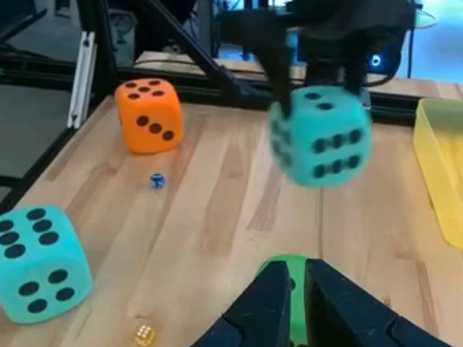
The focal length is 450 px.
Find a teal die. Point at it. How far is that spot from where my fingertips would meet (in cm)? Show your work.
Where the fingertips would meet: pixel (304, 285), depth: about 10.9 cm
Teal die: pixel (33, 255), depth: about 37.9 cm
Forward = object depth - fingertip depth = 37.9 - 10.9 = 27.0 cm
Right of the fingertips: about -20.6 cm
Down from the fingertips: about 2.1 cm
Distance = sqrt(forward^2 + right^2 + down^2) = sqrt(27.0^2 + (-20.6)^2 + 2.1^2) = 34.0 cm
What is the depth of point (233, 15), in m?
0.36
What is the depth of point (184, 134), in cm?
67.7
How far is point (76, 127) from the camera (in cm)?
67.6
